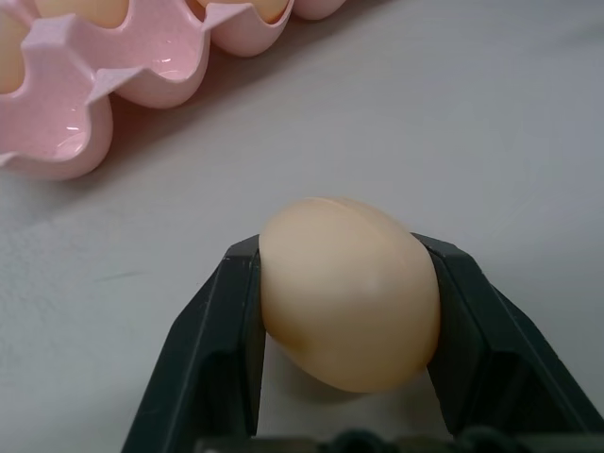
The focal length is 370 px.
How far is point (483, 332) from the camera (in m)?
0.063
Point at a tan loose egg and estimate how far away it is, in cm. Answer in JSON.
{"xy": [350, 293], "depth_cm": 6.9}
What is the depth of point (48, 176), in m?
0.121
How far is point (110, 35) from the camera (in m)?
0.141
